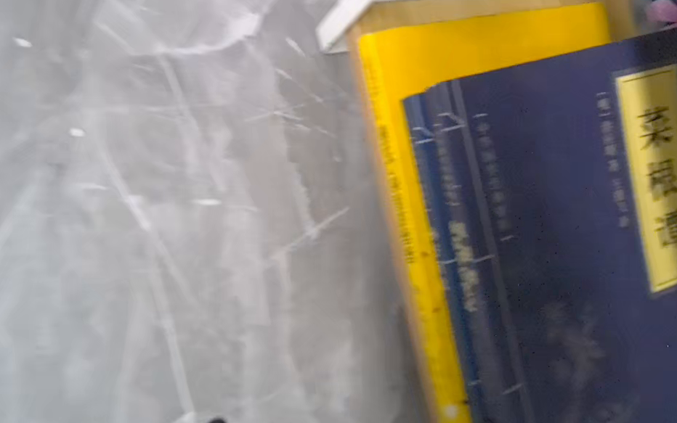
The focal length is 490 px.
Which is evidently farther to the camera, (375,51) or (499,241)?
(375,51)

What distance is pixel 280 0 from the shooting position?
242mm

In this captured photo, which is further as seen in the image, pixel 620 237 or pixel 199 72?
pixel 199 72

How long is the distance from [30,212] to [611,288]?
235 millimetres

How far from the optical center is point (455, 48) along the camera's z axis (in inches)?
8.64

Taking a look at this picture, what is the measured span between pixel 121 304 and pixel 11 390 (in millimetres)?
47

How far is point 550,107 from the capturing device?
189mm

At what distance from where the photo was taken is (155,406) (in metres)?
0.216

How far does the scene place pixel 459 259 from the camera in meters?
0.184

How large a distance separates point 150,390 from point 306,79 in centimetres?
15.2

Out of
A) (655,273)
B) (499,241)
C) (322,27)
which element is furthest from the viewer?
(322,27)

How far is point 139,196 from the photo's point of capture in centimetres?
21.4

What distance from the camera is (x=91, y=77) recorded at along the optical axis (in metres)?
0.206

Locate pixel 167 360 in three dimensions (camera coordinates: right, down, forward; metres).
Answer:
(-0.074, 0.059, 0.217)

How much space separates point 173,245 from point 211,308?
1.25 inches

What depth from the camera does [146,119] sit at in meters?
0.215

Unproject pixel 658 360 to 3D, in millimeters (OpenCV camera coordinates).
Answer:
(132, 57, 208)

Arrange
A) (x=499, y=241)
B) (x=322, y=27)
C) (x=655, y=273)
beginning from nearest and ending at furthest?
(x=499, y=241)
(x=655, y=273)
(x=322, y=27)

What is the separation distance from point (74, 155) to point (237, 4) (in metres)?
0.100

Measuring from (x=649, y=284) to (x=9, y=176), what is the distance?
0.263m

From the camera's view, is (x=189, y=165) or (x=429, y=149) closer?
(x=429, y=149)

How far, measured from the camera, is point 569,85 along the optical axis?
0.191m

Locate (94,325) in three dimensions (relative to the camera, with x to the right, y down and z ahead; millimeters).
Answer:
(-100, 43, 206)
